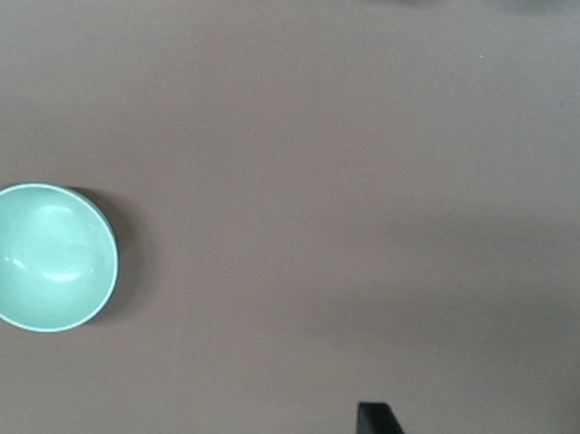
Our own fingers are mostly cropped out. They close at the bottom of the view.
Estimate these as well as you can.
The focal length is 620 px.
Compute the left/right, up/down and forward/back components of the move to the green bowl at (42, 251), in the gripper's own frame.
0.154 m left / 0.046 m down / 0.417 m forward

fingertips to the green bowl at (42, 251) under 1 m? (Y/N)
Y

